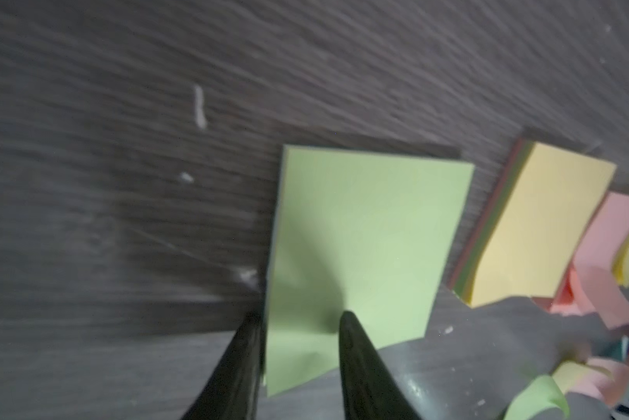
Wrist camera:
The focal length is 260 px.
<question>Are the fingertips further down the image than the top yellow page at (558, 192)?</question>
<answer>Yes.</answer>
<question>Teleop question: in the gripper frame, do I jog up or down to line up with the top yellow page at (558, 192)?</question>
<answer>Up.</answer>
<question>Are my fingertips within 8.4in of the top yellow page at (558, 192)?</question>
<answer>Yes.</answer>
